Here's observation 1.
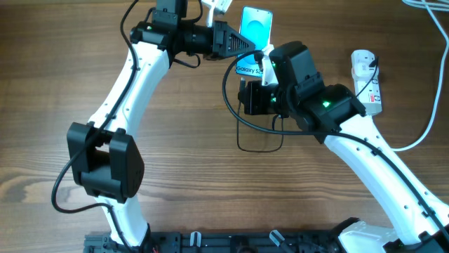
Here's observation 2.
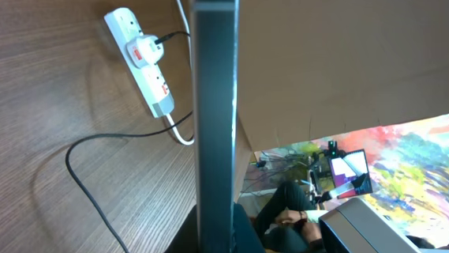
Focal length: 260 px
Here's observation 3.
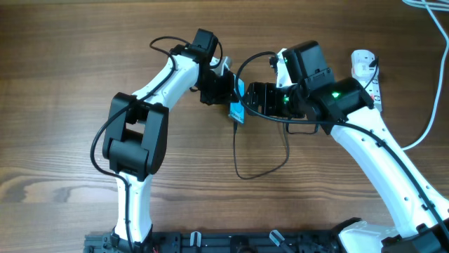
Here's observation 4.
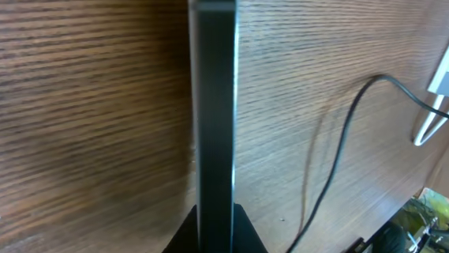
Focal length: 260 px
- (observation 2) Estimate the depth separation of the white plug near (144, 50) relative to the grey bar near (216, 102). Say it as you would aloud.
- thirty-eight centimetres
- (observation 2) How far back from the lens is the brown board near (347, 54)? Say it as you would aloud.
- seventy-four centimetres
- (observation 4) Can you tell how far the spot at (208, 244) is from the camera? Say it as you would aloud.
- six centimetres
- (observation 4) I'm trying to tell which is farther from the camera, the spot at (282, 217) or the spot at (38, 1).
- the spot at (282, 217)
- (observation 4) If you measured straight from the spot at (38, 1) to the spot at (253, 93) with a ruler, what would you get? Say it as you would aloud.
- ten centimetres
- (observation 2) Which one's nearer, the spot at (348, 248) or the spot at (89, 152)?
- the spot at (348, 248)
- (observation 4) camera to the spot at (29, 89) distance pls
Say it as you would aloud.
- eight centimetres
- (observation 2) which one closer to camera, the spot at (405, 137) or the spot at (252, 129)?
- the spot at (252, 129)
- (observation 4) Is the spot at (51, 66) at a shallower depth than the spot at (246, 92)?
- yes
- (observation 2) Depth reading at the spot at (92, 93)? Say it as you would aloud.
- thirty-eight centimetres
